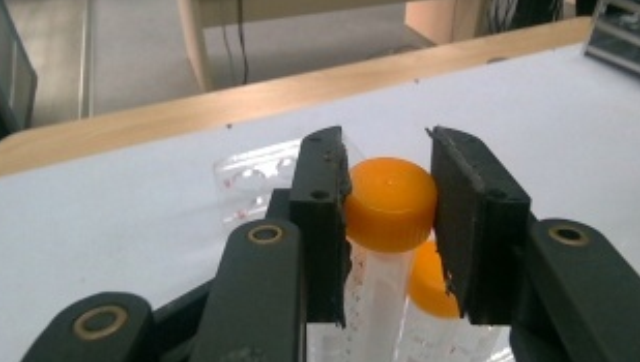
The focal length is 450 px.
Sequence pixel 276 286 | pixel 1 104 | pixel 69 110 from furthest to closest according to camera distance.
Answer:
pixel 69 110
pixel 1 104
pixel 276 286

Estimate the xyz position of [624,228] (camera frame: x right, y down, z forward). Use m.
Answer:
(0.209, 0.033, 0.299)

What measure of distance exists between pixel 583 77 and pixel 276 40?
6.139 feet

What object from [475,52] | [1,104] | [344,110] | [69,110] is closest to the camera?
[344,110]

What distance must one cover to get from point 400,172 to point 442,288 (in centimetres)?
3.0

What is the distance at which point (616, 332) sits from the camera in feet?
0.17

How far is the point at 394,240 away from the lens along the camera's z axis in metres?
0.10

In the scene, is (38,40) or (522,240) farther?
(38,40)

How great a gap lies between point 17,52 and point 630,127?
1815mm

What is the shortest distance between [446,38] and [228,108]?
182.5cm

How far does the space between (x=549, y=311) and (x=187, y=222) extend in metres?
0.28

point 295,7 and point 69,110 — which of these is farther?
point 69,110

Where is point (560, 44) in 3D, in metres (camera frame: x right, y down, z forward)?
(0.321, -0.183, 0.576)

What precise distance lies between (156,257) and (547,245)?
263 mm

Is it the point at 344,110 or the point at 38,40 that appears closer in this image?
the point at 344,110

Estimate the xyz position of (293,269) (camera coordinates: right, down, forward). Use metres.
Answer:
(-0.004, 0.013, 0.066)

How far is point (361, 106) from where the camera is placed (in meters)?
0.42

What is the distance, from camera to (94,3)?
8.765ft

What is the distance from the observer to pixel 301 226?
8.1 cm

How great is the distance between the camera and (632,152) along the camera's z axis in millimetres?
365

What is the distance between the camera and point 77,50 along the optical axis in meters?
2.15

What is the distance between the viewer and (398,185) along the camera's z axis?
108 millimetres

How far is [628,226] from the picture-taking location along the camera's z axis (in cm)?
30.0
